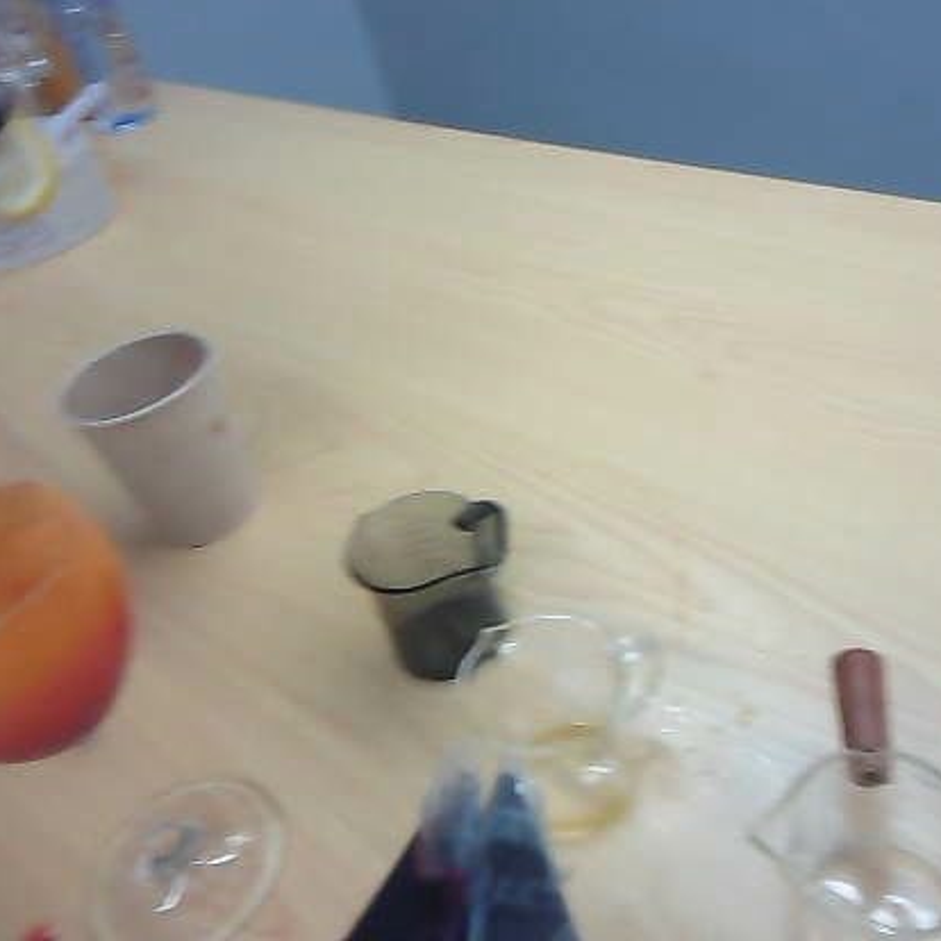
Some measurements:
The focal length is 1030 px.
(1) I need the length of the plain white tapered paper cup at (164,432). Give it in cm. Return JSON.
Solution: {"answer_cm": 11.1}
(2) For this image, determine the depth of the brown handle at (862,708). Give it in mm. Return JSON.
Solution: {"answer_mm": 349}
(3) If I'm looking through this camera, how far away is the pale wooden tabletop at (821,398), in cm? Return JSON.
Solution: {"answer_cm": 55.3}
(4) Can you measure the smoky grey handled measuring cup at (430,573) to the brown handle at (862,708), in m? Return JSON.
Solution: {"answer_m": 0.187}
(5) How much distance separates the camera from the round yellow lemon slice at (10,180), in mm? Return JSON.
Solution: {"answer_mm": 446}
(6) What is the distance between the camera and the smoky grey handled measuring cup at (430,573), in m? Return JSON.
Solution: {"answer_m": 0.443}
